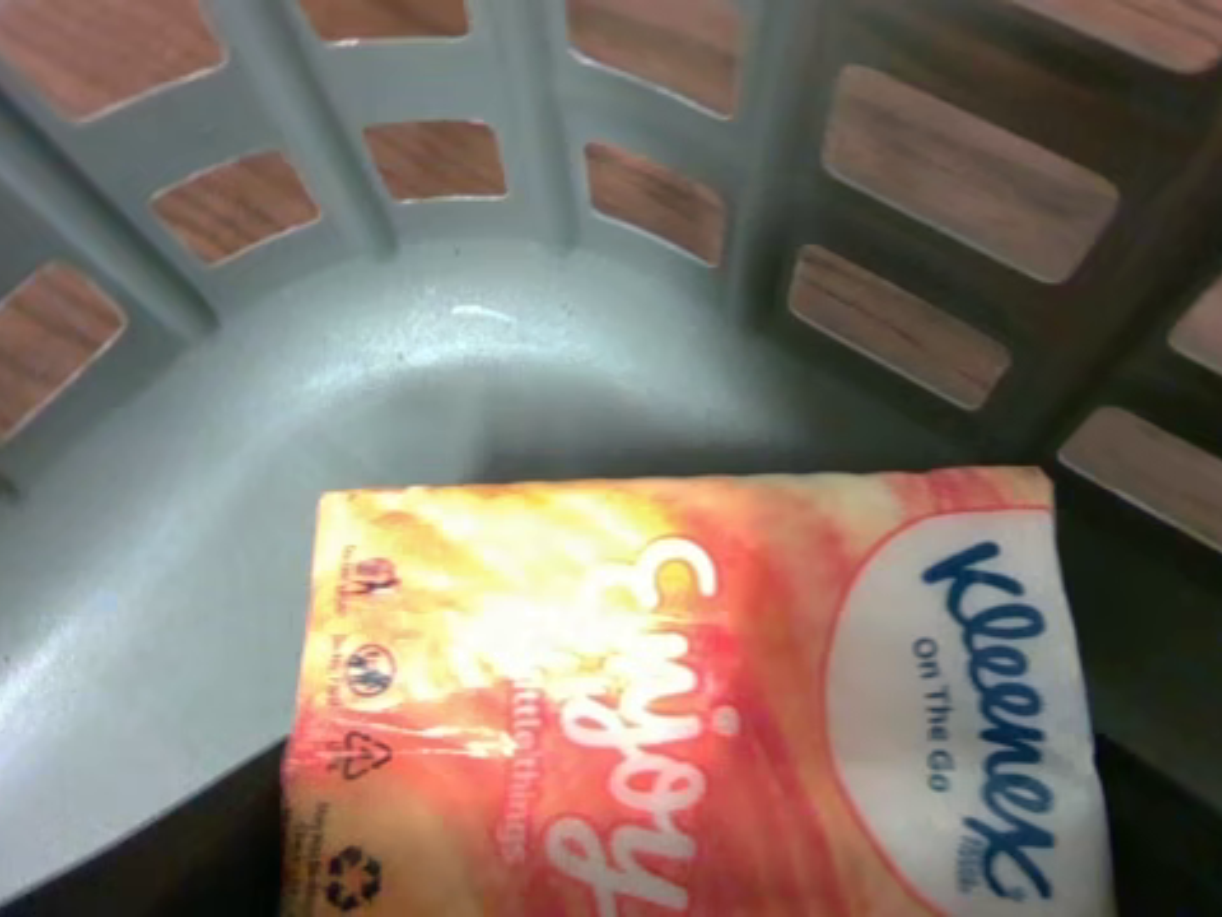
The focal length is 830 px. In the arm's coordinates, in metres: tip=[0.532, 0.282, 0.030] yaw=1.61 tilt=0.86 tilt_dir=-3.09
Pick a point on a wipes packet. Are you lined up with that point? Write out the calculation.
Wipes packet: pixel (696, 696)
Where the gripper would land if lowered vertically: (686, 753)
Error right in the picture ≈ 0.001 m
Error up in the picture ≈ 0.003 m
Picture right, in the arm's axes = (cos(yaw), sin(yaw)) = (cos(1.61), sin(1.61)) = (-0.039, 0.999)
Picture up, in the arm's axes = (-sin(yaw), cos(yaw)) = (-0.999, -0.039)
Move = error right × picture right + error up × picture up = 0.001 × (-0.039, 0.999) + 0.003 × (-0.999, -0.039) = (-0.003, 0.001) m
New position = tip + move = (0.532, 0.282) + (-0.003, 0.001) = (0.529, 0.283) m
Length of the move = √((-0.003)² + 0.001²) = 0.003 m
Lined up (within 0.02 m)? 0.003 < 0.02, so yes
